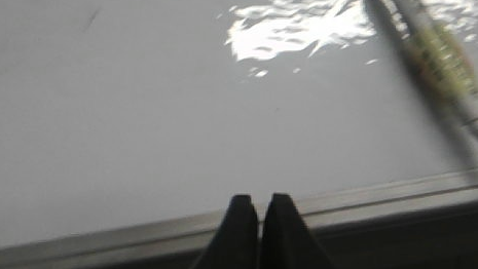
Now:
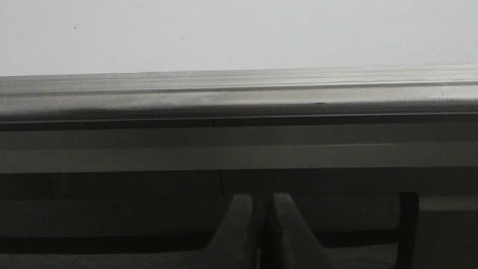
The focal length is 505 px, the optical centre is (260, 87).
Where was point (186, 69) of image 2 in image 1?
[102, 228]
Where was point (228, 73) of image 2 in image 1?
[142, 225]
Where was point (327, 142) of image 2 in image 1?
out of view
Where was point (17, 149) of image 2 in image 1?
out of view
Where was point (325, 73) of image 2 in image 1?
hidden
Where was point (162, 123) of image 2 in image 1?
out of view
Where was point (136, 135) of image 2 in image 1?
out of view
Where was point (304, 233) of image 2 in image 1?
on the gripper
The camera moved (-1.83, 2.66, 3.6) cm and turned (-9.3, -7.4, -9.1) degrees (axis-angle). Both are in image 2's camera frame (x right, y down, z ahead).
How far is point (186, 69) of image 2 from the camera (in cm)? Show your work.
In image 1: (102, 228)
Lens distortion: small
Without the rotation = (102, 228) rotated by (9.3, 7.4, 9.1) degrees = (162, 120)
Parallax in y = 120 − 69 = 51 px
Pixels from centre = 120 − 87 = 33 px
Depth = (focal length × move down − pixels from centre × move ahead) ÷ parallax = (505 × 2.66 − 33 × 3.6) ÷ 51 = (1343.3 − 118.8) ÷ 51 = 1224.5 ÷ 51 = 24.0 cm
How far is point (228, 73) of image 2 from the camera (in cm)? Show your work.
In image 1: (142, 225)
Lens distortion: small
Without the rotation = (142, 225) rotated by (9.3, 7.4, 9.1) degrees = (198, 124)
Parallax in y = 124 − 73 = 51 px
Pixels from centre = 124 − 87 = 37 px
Depth = (focal length × move down − pixels from centre × move ahead) ÷ parallax = (505 × 2.66 − 37 × 3.6) ÷ 51 = (1343.3 − 133.2) ÷ 51 = 1210.1 ÷ 51 = 23.7 cm
